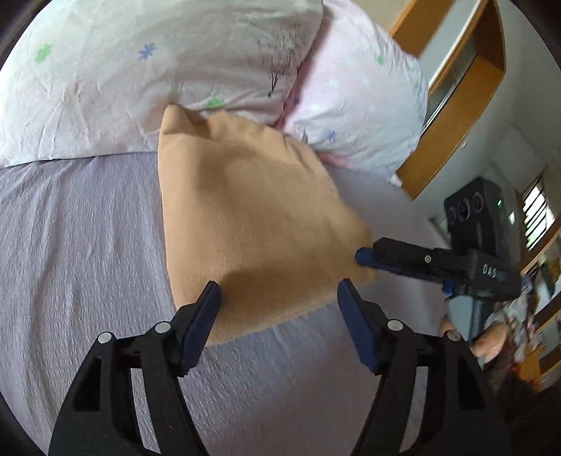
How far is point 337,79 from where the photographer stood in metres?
0.300

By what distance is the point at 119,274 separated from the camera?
12.7 centimetres

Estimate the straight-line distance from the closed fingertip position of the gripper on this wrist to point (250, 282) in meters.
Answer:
0.018

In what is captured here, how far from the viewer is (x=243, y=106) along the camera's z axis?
0.836ft

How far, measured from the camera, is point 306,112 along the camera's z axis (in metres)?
0.340

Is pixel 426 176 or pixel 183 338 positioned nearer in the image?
pixel 183 338

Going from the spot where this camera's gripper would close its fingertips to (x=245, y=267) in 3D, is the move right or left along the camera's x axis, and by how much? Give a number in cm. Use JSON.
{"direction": "left", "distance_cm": 2.1}

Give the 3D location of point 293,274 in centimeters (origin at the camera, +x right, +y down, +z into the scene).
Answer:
(1.1, 3.3, 15.5)

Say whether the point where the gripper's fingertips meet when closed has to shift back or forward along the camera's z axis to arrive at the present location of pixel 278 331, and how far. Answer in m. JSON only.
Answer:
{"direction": "forward", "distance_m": 0.027}

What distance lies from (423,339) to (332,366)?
113 millimetres

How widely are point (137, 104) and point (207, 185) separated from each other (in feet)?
0.449

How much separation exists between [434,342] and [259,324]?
0.338 feet

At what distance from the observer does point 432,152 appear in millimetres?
1392

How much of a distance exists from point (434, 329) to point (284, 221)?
293mm

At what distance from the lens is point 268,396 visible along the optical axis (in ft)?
0.384

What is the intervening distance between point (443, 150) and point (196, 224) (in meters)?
1.941

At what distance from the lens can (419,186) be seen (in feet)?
5.087

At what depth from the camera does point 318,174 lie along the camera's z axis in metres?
0.265

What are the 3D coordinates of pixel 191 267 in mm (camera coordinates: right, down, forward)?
(-53, 23, 123)

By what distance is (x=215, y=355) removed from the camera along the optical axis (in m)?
0.124

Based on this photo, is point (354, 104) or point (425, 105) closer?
point (354, 104)

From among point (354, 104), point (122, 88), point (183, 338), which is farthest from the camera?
point (354, 104)

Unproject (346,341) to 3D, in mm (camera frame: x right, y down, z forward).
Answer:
(63, 104, 175)

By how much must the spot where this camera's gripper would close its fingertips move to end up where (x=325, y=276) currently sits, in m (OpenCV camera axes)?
(0.038, 0.004, 0.041)

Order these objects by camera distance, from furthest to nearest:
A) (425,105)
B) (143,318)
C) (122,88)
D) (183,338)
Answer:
(425,105) → (122,88) → (143,318) → (183,338)

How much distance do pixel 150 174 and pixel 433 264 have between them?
281 mm

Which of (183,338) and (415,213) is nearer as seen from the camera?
(183,338)
